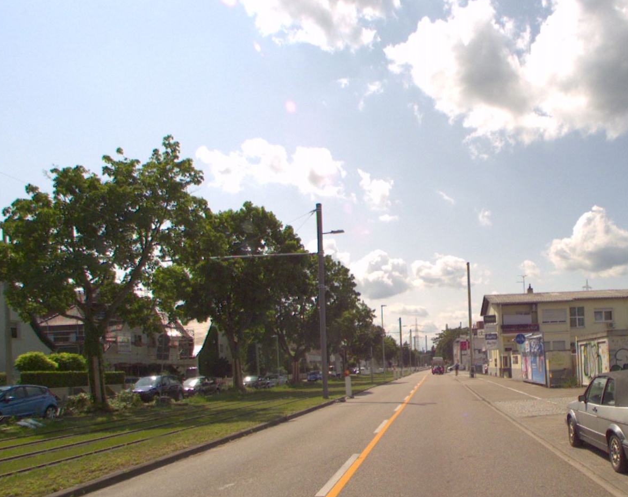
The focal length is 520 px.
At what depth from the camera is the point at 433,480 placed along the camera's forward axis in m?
6.37

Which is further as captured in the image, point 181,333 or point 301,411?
point 181,333

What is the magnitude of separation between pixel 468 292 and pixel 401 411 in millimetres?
40257

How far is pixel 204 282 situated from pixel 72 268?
49.3ft

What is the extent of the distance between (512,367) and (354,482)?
36.2 m

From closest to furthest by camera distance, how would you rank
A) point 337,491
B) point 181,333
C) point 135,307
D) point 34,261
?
1. point 337,491
2. point 34,261
3. point 135,307
4. point 181,333

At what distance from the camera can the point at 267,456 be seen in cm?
942

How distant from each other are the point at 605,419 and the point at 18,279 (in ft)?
75.4

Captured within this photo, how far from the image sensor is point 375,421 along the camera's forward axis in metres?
13.7

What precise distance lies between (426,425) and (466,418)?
2035 millimetres

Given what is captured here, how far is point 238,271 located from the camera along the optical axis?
3860 centimetres

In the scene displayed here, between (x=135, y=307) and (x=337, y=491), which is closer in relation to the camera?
(x=337, y=491)

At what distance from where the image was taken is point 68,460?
427 inches

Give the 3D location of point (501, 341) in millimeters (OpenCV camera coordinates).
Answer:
(18028, 8393, 47535)

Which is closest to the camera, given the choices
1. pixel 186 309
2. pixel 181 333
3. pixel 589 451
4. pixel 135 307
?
pixel 589 451

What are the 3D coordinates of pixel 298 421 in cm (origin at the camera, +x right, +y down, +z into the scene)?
(-48, 523, 1599)

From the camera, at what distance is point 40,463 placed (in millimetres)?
11318

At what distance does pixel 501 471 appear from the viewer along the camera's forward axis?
660 cm

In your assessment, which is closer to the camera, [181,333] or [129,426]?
[129,426]

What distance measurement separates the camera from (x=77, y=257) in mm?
22524

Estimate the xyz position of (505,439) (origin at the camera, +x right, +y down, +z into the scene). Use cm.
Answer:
(381, 370, 956)

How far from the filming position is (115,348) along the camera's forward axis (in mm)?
49585

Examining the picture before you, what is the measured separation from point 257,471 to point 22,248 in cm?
1812
